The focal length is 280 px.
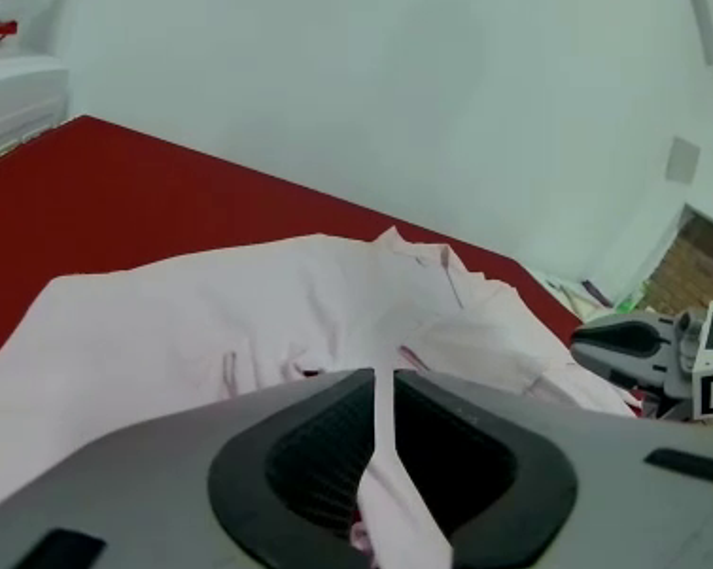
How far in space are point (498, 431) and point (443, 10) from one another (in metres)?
0.635

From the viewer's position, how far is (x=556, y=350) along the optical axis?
429 millimetres

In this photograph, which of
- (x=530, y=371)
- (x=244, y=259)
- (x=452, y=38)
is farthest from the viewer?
(x=452, y=38)

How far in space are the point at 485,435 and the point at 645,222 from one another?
167.2 centimetres

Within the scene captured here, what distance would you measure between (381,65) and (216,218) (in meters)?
0.395

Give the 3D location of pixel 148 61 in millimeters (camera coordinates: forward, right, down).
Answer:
(325, -353, -342)

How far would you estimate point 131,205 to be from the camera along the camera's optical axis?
0.273m

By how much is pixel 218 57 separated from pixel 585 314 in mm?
1127

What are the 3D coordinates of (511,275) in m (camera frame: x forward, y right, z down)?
(0.710, 0.418, -0.015)

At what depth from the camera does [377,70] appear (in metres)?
0.430

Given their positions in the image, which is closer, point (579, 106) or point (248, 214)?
point (248, 214)

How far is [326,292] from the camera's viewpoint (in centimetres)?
30.4

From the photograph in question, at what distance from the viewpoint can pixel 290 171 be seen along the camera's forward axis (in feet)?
1.713

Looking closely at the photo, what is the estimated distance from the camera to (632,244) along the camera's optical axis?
1036mm

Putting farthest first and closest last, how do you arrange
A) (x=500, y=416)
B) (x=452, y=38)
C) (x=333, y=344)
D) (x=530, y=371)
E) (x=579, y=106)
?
(x=579, y=106) > (x=452, y=38) > (x=530, y=371) > (x=333, y=344) > (x=500, y=416)

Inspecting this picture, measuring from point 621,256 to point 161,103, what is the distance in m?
1.798

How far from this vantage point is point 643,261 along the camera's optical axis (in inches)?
39.57

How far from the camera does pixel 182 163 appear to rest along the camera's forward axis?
39.0cm

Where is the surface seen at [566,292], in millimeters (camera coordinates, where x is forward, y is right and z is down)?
(843, 715, 50)

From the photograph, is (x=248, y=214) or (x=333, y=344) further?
(x=248, y=214)

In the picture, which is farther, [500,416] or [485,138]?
[485,138]

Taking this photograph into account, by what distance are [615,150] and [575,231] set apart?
13.47 inches

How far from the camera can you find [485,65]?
1.486ft
